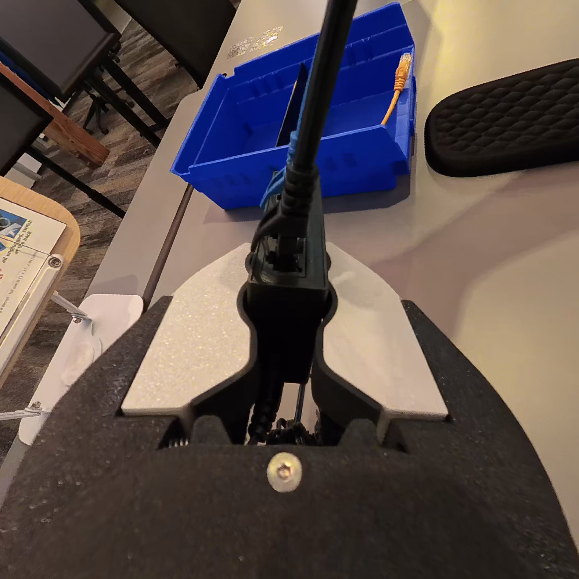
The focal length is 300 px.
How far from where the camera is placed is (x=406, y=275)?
0.298m

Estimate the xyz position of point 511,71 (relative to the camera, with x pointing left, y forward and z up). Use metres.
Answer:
(-0.267, 0.336, 0.266)

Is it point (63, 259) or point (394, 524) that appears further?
point (63, 259)

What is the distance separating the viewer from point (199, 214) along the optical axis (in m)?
0.489

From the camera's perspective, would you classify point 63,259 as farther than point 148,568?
Yes

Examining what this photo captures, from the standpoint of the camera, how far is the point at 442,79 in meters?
0.378

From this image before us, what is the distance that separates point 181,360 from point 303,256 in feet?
0.152

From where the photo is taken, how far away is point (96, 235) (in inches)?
84.01

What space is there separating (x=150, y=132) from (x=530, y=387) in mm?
1067

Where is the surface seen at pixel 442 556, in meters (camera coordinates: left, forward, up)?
(-0.021, 0.045, -0.037)

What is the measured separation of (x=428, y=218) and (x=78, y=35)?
91.9cm

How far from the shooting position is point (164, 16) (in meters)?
0.900

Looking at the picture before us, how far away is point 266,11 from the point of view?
811 mm

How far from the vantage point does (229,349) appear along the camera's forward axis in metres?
0.078

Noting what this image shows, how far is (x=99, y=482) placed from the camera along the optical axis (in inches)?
2.09

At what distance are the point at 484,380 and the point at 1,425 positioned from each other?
2.434 metres

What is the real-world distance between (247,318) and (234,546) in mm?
51

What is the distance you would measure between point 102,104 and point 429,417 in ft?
13.507

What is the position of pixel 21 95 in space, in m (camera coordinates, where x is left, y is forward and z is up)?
(0.757, 0.784, 0.553)

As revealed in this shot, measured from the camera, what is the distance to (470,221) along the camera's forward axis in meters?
0.291
